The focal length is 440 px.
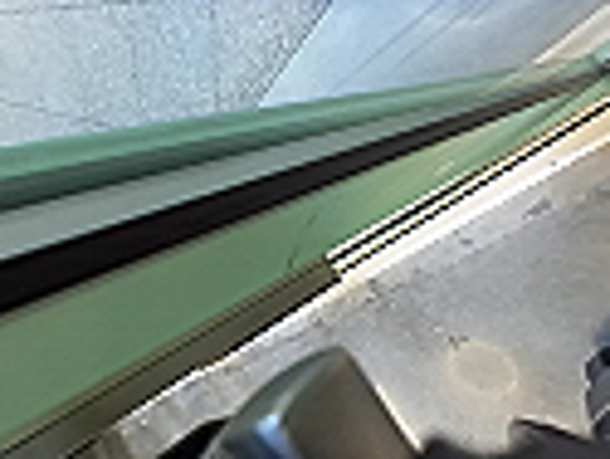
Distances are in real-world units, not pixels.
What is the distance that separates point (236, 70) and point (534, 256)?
913 mm

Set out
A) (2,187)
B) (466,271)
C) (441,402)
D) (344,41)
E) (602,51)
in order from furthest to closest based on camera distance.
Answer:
1. (441,402)
2. (466,271)
3. (344,41)
4. (602,51)
5. (2,187)

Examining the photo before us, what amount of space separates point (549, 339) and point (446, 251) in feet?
1.089

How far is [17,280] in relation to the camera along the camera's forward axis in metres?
0.116

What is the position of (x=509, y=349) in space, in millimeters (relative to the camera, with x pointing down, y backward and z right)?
(323, -1182, 553)

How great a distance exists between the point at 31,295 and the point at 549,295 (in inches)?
46.18

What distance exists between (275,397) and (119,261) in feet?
0.204

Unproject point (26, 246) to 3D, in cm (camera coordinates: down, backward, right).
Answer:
(0.5, -12.5, -7.8)

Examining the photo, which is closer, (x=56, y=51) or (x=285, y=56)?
(x=285, y=56)

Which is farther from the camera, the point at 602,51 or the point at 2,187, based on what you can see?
the point at 602,51

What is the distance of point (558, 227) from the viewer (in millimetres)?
1011

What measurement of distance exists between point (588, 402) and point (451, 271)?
0.456m

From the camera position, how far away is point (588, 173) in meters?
0.939

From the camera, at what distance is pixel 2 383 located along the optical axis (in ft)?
0.509

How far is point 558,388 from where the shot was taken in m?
1.116

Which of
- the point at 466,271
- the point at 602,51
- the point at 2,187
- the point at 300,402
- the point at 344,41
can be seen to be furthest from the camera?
the point at 466,271

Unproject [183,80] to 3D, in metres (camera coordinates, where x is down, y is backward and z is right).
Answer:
(-0.445, -1.320, -0.363)

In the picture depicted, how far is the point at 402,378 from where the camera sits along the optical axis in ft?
4.899

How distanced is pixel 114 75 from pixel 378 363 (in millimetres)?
1317

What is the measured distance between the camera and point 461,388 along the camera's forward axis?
4.363 feet

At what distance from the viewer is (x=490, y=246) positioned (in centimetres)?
113.5

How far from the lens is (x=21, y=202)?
0.466 ft

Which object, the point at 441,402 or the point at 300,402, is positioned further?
the point at 441,402
